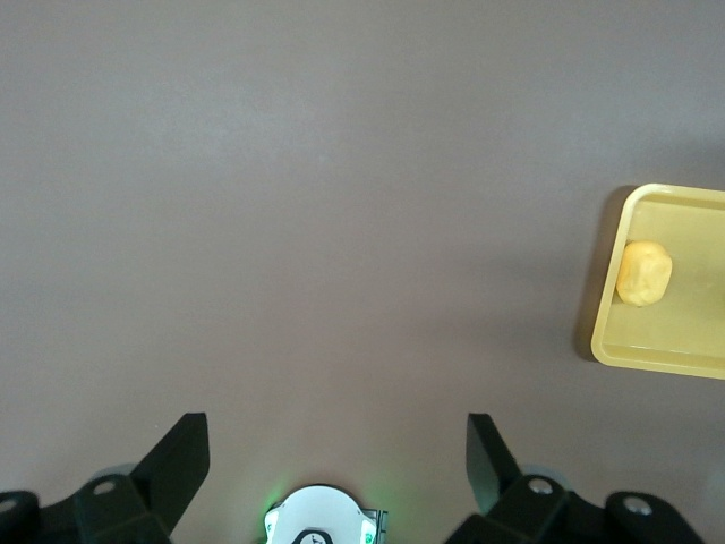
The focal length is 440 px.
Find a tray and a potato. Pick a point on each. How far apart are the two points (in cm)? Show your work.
Tray: at (663, 354), depth: about 64.0 cm
Potato: at (644, 273), depth: about 58.3 cm
Offset across the image: about 13.5 cm
Depth offset = 64.0 - 58.3 = 5.7 cm
Straight-line distance = sqrt(offset across the image^2 + depth offset^2) = sqrt(13.5^2 + 5.7^2) = 14.7 cm
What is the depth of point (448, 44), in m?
0.579
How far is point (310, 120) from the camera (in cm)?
60.7
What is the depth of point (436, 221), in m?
0.623
